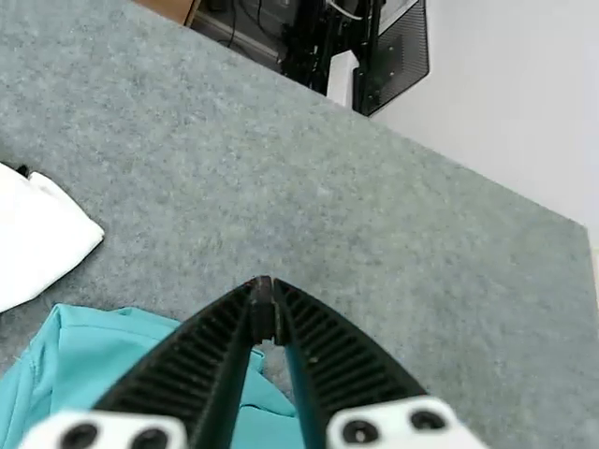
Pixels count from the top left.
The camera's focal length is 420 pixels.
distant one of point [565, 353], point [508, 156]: point [508, 156]
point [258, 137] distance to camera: 0.411 m
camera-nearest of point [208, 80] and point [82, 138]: point [82, 138]
